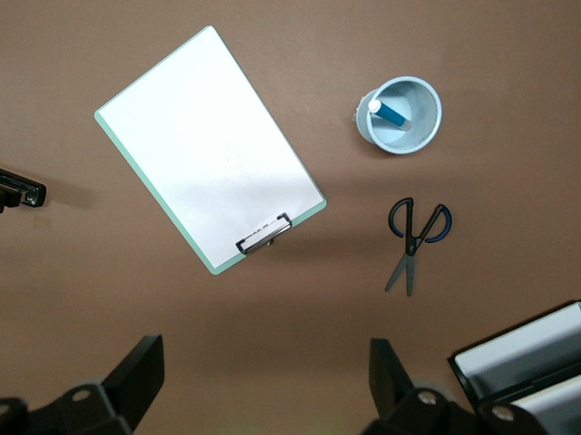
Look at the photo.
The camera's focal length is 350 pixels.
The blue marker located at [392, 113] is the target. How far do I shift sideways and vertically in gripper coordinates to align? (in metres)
right: 0.140, up: 0.160

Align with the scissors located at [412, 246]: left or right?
right

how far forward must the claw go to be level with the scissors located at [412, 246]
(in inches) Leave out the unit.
15.3

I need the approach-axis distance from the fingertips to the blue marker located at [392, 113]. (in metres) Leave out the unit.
0.300

